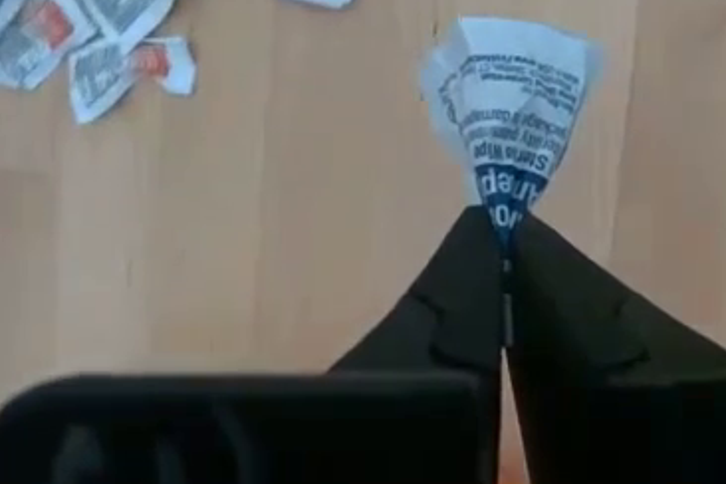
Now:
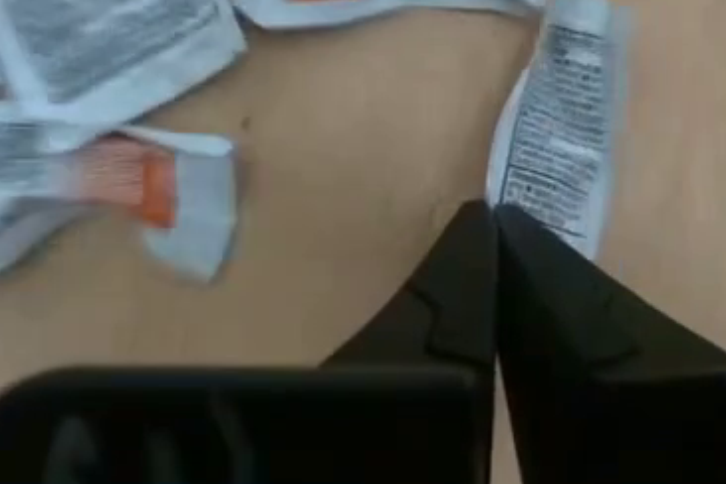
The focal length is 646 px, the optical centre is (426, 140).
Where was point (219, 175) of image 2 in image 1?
[183, 50]
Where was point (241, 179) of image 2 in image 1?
[192, 50]
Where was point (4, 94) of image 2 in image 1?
[101, 35]
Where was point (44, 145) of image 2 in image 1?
[118, 53]
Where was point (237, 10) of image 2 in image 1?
out of view
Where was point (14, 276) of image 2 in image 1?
[121, 106]
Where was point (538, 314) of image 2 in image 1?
on the gripper
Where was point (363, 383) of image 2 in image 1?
on the gripper
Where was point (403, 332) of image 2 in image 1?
on the gripper
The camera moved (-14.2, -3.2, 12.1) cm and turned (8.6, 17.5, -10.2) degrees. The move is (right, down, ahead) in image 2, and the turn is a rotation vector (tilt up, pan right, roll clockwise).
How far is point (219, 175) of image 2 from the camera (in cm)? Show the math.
Same point in image 1: (183, 50)
Lens distortion: small
Without the rotation = (183, 50) rotated by (-8.6, -17.5, 10.2) degrees = (-57, 72)
Disparity in x = -57 - 219 = -276 px
Pixels from centre = -57 - 426 = -483 px
Depth = (focal length * move right - pixels from centre * move ahead) / disparity = (646 * (-14.2) - (-483) * 12.1) / (-276) = (-9173.2 - (-5844.3)) / (-276) = -3328.9 / (-276) = 12.1 cm
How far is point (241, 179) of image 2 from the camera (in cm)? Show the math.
Same point in image 1: (192, 50)
Lens distortion: small
Without the rotation = (192, 50) rotated by (-8.6, -17.5, 10.2) degrees = (-45, 75)
Disparity in x = -45 - 241 = -286 px
Pixels from centre = -45 - 426 = -471 px
Depth = (focal length * move right - pixels from centre * move ahead) / disparity = (646 * (-14.2) - (-471) * 12.1) / (-286) = (-9173.2 - (-5699.1)) / (-286) = -3474.1 / (-286) = 12.1 cm
